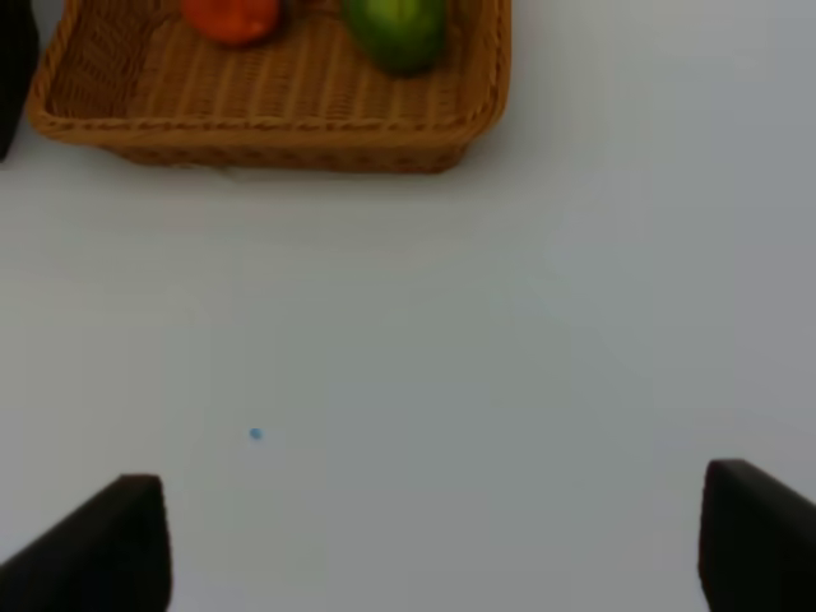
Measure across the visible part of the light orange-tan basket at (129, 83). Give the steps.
Physical size ≈ 29.1 cm
Opposite edges: (32, 86), (508, 86)
Size in pixels = 508 - 32 = 476 px
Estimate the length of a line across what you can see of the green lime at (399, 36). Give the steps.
Physical size ≈ 6.1 cm
Opposite edges: (353, 36), (445, 36)
Size in pixels = 445 - 353 = 92 px
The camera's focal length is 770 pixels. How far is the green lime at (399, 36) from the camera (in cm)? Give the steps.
Distance = focal length * physical size / size in pixels = 770 * 6.1 / 92 = 51.1 cm
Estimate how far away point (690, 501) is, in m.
0.385
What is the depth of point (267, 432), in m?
0.426
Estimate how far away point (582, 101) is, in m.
0.525
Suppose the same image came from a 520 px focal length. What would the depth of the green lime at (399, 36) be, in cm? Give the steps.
Distance = focal length * physical size / size in pixels = 520 * 6.1 / 92 = 34.5 cm
